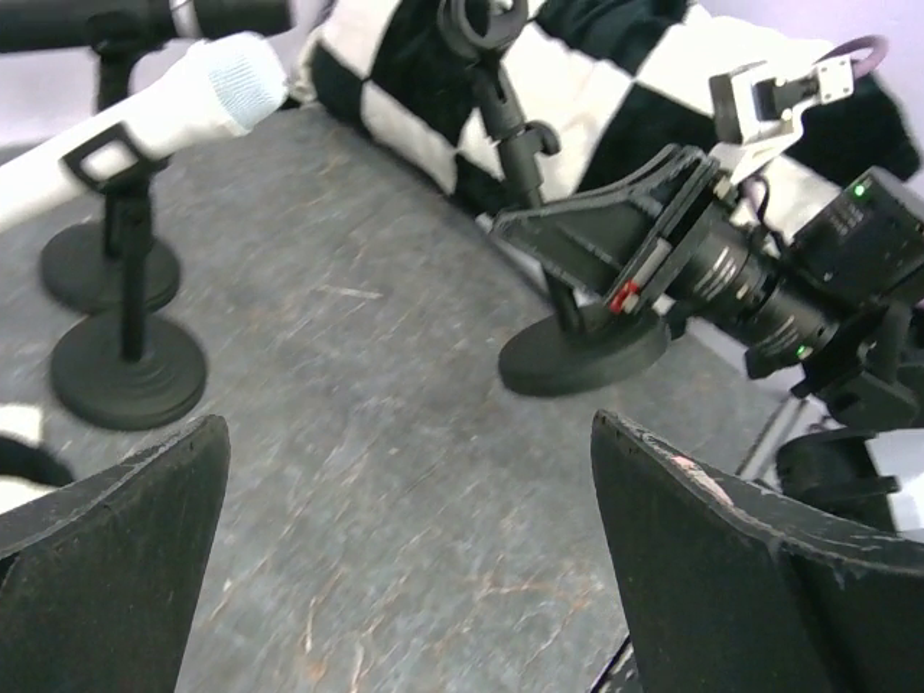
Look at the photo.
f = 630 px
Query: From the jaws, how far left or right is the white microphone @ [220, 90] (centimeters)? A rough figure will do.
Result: 9 cm left, roughly.
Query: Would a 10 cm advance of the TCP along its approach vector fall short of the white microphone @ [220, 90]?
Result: yes
